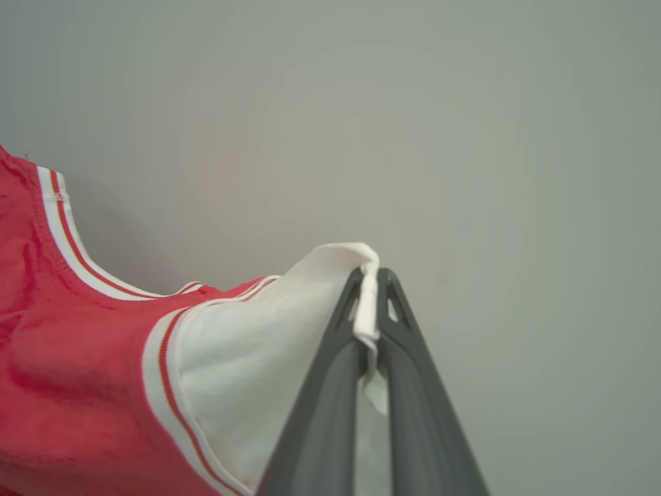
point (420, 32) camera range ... 232 millimeters.
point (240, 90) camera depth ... 259 millimeters.
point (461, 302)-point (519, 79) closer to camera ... Point (519, 79).
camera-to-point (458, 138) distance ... 241 millimeters.
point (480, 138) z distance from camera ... 237 millimeters.
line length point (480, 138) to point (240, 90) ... 182 millimeters.
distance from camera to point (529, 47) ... 215 millimeters.
